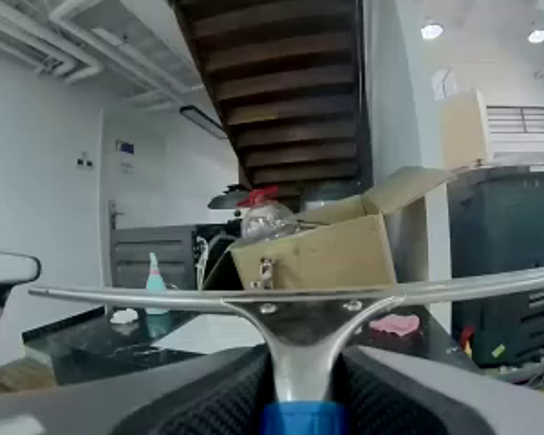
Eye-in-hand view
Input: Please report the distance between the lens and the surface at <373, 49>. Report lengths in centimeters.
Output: about 185.2 cm
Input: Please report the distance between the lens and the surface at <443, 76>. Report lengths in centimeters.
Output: about 479.0 cm
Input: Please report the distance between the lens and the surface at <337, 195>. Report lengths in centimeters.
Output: about 182.2 cm
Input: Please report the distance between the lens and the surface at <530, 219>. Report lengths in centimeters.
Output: about 88.4 cm
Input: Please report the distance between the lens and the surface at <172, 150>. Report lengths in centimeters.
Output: about 366.8 cm
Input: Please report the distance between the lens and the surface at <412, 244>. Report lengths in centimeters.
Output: about 121.5 cm
